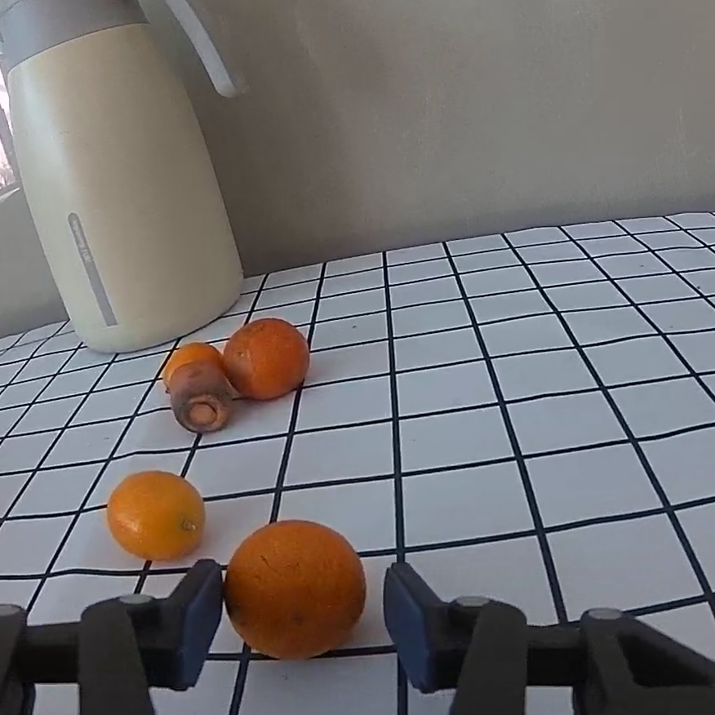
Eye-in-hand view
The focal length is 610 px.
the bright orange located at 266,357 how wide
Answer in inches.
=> 1.6 inches
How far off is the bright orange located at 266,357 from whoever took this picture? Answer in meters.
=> 0.290 meters
